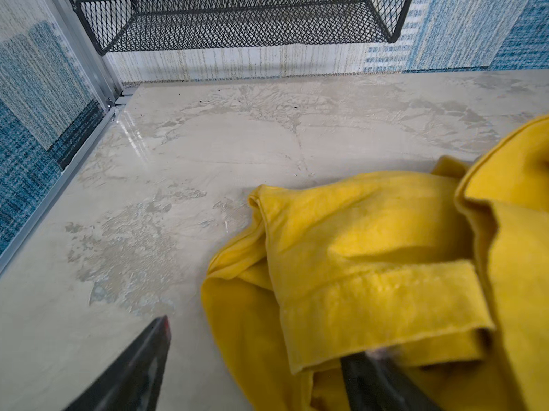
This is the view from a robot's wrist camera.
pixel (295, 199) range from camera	6in
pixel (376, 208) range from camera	5in
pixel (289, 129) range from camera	11in
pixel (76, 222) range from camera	8in
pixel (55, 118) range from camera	12in
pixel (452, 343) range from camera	3in
